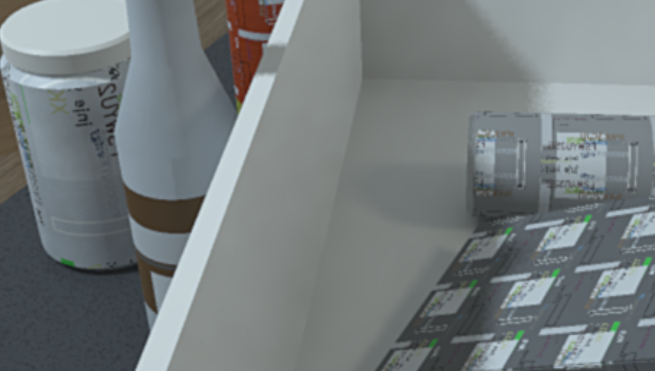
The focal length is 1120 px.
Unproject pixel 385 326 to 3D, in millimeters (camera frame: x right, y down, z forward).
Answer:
(32, 79, 624)

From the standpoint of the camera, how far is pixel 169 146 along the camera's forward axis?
524 mm

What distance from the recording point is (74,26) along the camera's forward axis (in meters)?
0.634

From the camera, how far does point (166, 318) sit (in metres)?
0.376

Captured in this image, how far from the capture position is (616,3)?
81.6 centimetres

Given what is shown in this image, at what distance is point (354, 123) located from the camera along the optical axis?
819mm

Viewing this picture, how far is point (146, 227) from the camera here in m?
0.553

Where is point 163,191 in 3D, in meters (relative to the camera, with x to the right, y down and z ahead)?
(-0.077, 0.003, 0.536)

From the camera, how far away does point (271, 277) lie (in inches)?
20.70

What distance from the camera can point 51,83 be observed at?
61.6 centimetres
